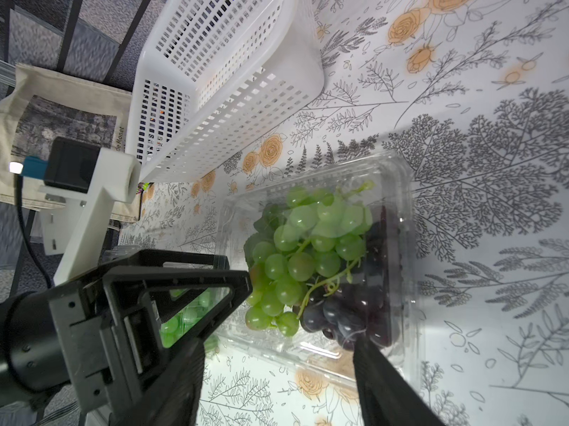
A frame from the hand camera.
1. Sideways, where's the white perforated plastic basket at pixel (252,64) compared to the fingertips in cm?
Maybe 1.9 centimetres to the left.
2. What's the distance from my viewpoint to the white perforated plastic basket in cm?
Looks like 17.8 centimetres.
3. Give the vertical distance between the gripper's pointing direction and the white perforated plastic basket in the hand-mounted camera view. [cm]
Target offset 10.2 centimetres up.
